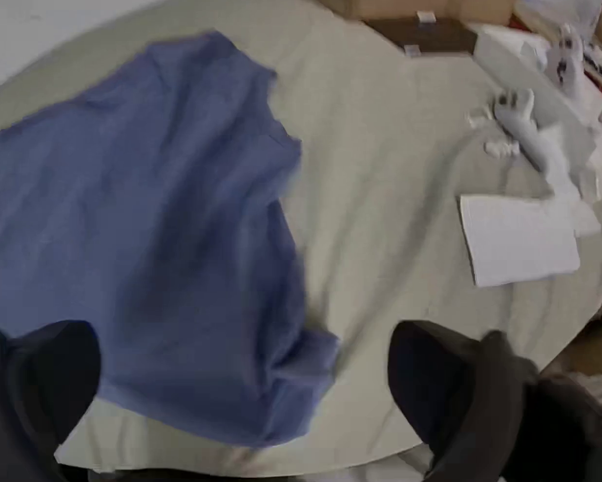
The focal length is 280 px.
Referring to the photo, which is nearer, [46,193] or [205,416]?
[205,416]

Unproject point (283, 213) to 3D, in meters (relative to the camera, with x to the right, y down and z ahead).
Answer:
(-0.015, -0.023, 0.235)

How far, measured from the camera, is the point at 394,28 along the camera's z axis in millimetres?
402

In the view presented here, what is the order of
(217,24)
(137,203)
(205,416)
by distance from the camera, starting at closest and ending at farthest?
1. (205,416)
2. (137,203)
3. (217,24)

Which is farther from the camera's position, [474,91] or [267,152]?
[474,91]

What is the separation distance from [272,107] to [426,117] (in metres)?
0.185

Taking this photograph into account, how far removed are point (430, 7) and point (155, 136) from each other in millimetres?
611

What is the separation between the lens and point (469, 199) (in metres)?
0.236

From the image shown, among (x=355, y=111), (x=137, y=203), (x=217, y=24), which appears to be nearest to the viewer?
(x=137, y=203)

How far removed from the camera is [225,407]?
0.168 metres

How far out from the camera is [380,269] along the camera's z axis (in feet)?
0.700

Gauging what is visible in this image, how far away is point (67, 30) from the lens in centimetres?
54.4

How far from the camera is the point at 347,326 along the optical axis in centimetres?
19.5

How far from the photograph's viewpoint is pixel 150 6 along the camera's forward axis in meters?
0.591

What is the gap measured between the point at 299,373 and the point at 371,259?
0.100 metres

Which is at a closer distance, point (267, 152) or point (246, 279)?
point (246, 279)

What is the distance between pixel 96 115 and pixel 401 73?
0.445m

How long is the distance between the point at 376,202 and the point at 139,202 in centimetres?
22.9

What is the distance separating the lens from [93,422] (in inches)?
6.17

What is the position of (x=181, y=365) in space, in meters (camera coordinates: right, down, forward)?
(-0.083, 0.095, 0.181)

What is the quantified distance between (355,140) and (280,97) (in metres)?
0.112

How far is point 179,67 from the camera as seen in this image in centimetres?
32.8

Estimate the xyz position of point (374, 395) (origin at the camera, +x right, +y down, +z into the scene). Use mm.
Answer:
(55, 107, 174)
